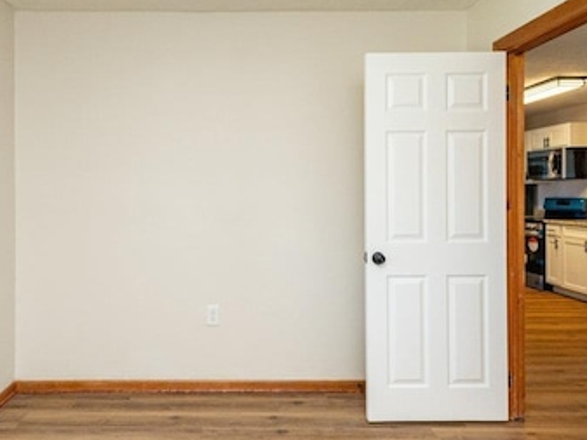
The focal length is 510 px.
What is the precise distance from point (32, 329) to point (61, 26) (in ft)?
6.37

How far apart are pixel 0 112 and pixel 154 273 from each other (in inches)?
53.5

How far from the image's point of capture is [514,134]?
10.2ft

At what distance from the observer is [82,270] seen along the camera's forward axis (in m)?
3.09

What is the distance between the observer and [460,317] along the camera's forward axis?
3055 mm

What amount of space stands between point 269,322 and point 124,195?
1.22 meters

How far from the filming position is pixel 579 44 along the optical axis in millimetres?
4605

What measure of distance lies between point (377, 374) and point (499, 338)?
0.70 metres

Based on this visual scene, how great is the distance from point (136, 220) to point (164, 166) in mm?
387

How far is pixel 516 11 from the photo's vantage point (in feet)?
9.73

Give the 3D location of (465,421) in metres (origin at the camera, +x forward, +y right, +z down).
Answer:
(3.06, 0.89, 1.09)

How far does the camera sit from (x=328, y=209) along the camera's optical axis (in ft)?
11.0

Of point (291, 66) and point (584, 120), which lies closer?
point (291, 66)

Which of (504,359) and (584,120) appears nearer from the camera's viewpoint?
(504,359)

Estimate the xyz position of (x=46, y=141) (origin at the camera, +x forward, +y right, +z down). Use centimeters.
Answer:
(301, -156, -50)

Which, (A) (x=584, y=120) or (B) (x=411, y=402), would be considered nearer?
(B) (x=411, y=402)

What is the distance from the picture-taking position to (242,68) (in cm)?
323

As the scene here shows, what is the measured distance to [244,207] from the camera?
3262mm

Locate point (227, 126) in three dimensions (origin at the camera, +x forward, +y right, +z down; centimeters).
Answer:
(322, -43, -60)

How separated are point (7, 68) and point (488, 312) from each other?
3113mm

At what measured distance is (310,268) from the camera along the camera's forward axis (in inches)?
132
